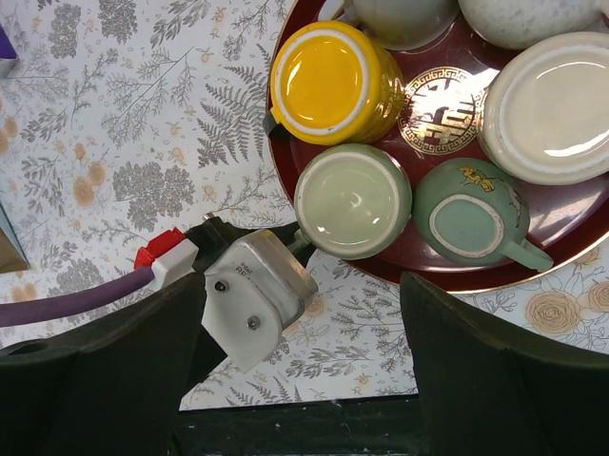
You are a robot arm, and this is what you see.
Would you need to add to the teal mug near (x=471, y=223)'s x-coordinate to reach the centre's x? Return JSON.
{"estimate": "no"}
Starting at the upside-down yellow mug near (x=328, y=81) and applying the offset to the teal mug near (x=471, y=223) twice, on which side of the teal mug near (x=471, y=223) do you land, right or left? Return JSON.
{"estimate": "right"}
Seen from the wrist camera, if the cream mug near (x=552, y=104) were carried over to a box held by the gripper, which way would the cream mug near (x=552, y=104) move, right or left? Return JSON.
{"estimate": "left"}
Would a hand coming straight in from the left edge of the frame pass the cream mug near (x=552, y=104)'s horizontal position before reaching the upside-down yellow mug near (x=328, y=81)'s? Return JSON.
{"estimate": "no"}
